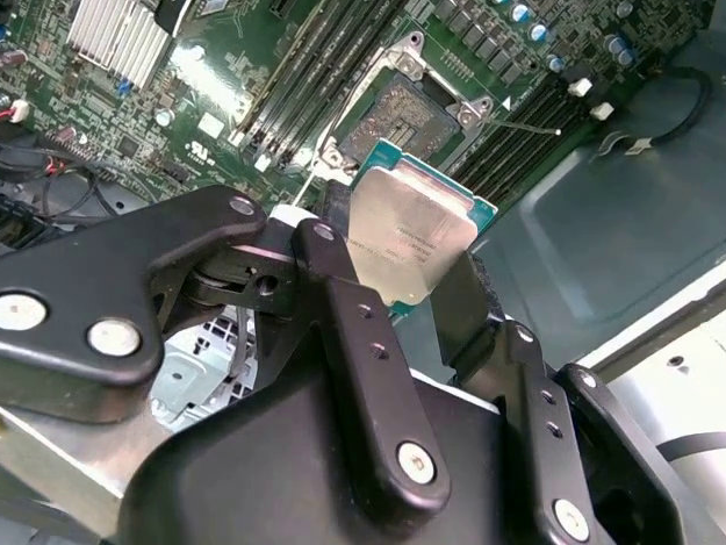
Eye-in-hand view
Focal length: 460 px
Question: For my depth test, please say which of the cpu near [412, 234] and the surface at [304, 235] is the farther object.
[1] the cpu near [412, 234]
[2] the surface at [304, 235]
Answer: [1] the cpu near [412, 234]

Question: Say the depth of the surface at [689, 293].
[1] 166 mm
[2] 298 mm
Answer: [1] 166 mm

Question: Find the distance between the cpu near [412, 234] and the surface at [526, 221].
[1] 122 mm
[2] 172 mm
Answer: [2] 172 mm

Question: Estimate depth: the surface at [512, 440].
[1] 83 mm
[2] 150 mm
Answer: [1] 83 mm

Question: The surface at [120, 260] is how far from the camera?
[1] 74 mm
[2] 152 mm
Answer: [1] 74 mm

Question: So how far away from us is the surface at [710, 360] in this picture?
[1] 685 mm
[2] 371 mm
[3] 201 mm
[4] 1266 mm
Answer: [2] 371 mm

